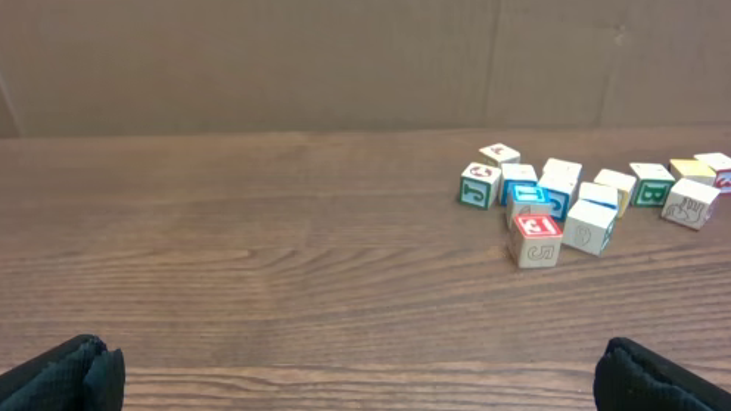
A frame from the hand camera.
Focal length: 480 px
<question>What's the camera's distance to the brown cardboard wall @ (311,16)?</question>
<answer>54.3cm</answer>
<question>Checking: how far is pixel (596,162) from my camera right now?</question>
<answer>52.1cm</answer>
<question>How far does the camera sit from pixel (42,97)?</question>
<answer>59.2cm</answer>
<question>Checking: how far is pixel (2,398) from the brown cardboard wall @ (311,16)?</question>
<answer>53.6cm</answer>
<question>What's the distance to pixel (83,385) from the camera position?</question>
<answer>8.2cm</answer>
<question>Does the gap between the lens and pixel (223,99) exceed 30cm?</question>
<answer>Yep</answer>
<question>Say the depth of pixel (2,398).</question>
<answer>6.6cm</answer>
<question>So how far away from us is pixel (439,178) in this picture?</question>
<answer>49.3cm</answer>
